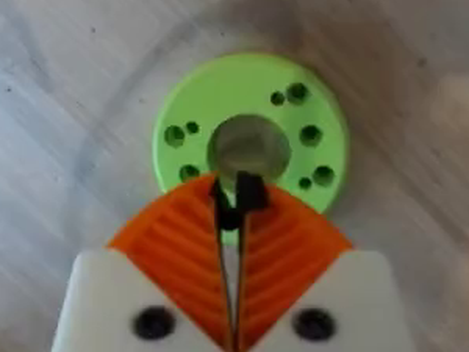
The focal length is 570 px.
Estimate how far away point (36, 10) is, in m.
0.277
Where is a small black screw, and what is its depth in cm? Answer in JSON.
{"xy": [153, 324], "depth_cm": 14.1}
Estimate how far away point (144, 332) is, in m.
0.138
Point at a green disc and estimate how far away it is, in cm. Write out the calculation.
Position in the image: (250, 118)
Edges: (159, 114), (347, 140)
Apparent size = √((347 − 159)² + (140 − 114)²) = 190 px
Real size ≈ 8.8 cm
Depth = focal length × real size / apparent size = 570 × 8.8 / 190 = 26.4 cm
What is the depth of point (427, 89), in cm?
27.4
